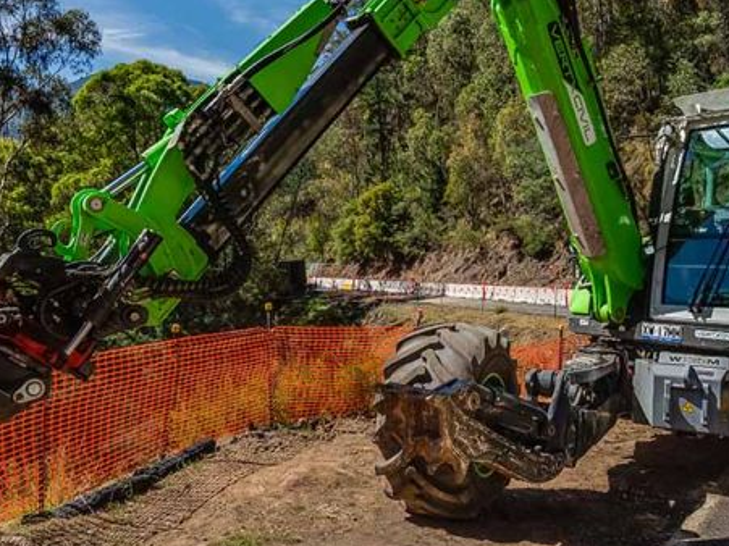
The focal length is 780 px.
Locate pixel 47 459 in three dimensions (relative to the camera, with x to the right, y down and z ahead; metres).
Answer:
(-2.52, 1.48, 6.33)

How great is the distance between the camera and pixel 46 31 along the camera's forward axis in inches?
856

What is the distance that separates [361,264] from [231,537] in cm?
4235

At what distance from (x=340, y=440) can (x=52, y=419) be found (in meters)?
3.07

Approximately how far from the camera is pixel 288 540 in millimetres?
5335

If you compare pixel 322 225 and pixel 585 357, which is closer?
pixel 585 357

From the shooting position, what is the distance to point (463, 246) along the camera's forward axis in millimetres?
40188

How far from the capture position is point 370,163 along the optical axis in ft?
178

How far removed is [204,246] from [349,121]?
51631mm

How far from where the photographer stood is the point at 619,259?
5728 millimetres

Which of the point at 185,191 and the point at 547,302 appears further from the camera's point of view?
the point at 547,302

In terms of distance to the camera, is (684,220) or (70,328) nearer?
(70,328)

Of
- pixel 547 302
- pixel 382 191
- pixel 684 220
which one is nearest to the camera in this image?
pixel 684 220

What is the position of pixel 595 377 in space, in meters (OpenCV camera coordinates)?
(1.66, 0.74, 5.60)

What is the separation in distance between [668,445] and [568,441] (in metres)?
3.44

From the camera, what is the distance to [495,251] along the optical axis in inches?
1492

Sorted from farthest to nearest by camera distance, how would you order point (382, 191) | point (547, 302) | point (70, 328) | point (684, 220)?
point (382, 191), point (547, 302), point (684, 220), point (70, 328)

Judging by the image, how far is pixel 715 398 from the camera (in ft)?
16.4

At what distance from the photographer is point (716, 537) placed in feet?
17.9

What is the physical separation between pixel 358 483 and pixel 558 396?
2.09 m

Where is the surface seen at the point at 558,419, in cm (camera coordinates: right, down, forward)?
(127, 95, 510)

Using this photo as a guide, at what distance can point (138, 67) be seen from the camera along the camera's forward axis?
90.6 feet

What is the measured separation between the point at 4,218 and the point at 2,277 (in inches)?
874
